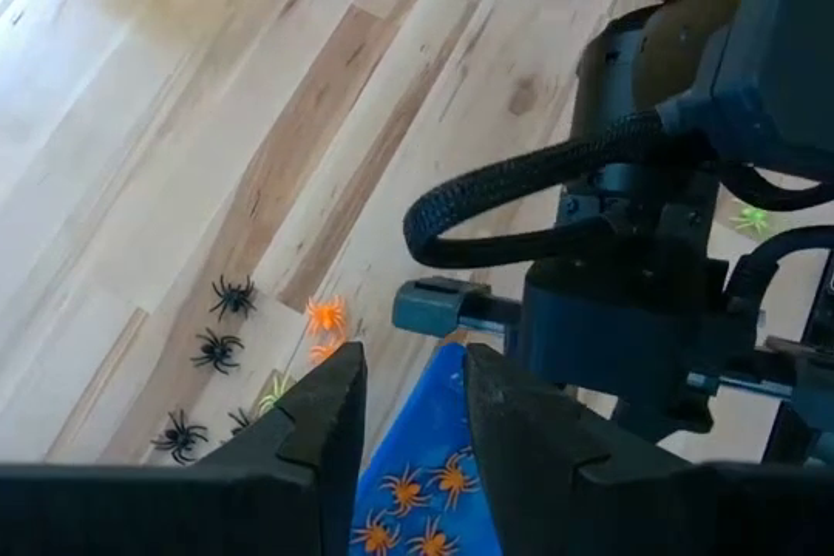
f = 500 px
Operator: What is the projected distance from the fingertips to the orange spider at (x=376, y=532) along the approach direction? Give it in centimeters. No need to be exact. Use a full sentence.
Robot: To be level with the orange spider at (x=376, y=532), the gripper must still advance 14 cm.
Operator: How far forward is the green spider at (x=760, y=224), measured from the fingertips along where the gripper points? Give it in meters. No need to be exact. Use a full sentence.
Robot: Along the gripper's pointing direction, the green spider at (x=760, y=224) lies ahead of the fingertips by 0.26 m.
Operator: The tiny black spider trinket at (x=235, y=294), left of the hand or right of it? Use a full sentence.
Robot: Horizontally, the tiny black spider trinket at (x=235, y=294) is offset from the gripper to the left.
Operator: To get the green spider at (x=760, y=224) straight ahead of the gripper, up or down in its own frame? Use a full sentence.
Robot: For pointing at the green spider at (x=760, y=224), the required vertical shift in gripper coordinates is down.
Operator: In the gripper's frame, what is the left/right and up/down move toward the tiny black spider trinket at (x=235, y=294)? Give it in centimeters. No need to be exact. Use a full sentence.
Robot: To line the gripper up with the tiny black spider trinket at (x=235, y=294) in its own frame, it should move 10 cm to the left and 7 cm down.
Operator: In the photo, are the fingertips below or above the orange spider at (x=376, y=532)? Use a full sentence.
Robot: In the photo, the fingertips are above the orange spider at (x=376, y=532).
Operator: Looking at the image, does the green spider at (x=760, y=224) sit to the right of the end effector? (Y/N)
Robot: Y
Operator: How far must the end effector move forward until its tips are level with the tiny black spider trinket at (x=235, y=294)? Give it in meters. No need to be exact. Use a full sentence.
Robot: The forward distance from the fingertips along the gripper's pointing direction to the tiny black spider trinket at (x=235, y=294) is 0.22 m.
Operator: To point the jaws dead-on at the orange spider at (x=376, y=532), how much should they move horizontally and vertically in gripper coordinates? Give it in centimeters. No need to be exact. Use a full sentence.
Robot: To center the orange spider at (x=376, y=532) on the tool axis, the gripper moves 1 cm to the left and 19 cm down.
